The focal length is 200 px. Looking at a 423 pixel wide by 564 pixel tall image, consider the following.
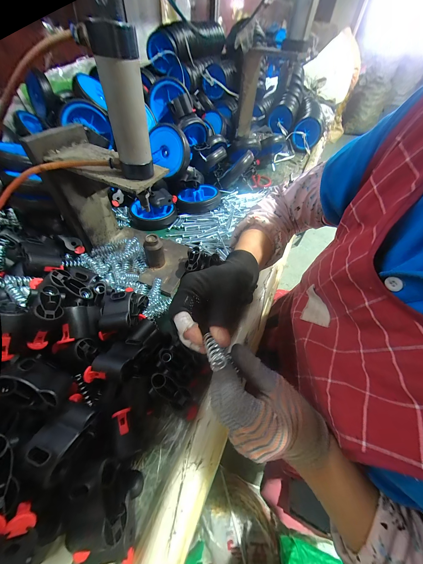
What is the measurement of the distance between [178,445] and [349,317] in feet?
0.873

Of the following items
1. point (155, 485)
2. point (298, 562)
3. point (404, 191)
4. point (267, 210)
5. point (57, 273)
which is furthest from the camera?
point (298, 562)

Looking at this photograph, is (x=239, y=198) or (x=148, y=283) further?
(x=239, y=198)

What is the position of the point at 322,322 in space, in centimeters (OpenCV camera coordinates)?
(14.2, 5.1, 25.2)

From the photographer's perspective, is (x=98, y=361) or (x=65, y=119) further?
(x=65, y=119)

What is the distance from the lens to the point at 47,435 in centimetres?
19.6

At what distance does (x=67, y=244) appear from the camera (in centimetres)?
40.4

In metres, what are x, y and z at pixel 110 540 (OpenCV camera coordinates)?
(-0.088, 0.227, 0.174)

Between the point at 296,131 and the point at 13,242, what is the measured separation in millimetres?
1109

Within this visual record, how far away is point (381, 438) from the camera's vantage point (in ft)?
0.468

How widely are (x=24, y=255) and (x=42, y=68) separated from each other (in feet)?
2.857

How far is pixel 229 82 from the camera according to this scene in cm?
96.3

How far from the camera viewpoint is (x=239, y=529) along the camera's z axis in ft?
1.800

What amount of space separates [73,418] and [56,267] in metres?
0.244

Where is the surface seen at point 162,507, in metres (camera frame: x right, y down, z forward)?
(-0.053, 0.244, 0.214)

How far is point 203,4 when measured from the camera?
1114mm

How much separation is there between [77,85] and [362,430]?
3.065ft

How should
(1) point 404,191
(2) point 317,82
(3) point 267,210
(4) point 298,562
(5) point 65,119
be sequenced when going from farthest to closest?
(2) point 317,82
(5) point 65,119
(4) point 298,562
(3) point 267,210
(1) point 404,191

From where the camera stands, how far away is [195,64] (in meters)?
0.978

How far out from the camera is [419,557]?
0.560 ft

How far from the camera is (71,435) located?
0.638 ft

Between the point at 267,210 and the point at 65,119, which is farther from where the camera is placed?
the point at 65,119

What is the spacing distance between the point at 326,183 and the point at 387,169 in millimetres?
77
